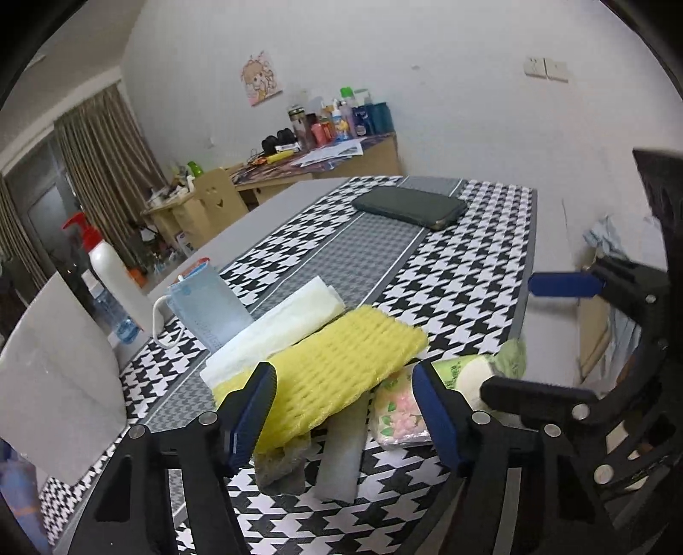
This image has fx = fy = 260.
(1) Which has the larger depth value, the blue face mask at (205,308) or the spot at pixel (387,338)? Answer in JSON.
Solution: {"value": "blue face mask at (205,308)"}
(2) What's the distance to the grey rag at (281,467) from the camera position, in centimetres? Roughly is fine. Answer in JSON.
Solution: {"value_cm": 9}
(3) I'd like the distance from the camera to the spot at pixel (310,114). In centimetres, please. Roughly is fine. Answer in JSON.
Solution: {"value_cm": 101}
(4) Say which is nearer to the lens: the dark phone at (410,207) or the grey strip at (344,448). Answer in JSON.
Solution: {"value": "grey strip"}
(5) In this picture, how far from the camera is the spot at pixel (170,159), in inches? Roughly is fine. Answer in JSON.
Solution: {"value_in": 90}
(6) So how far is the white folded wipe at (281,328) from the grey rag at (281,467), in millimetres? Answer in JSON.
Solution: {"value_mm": 92}
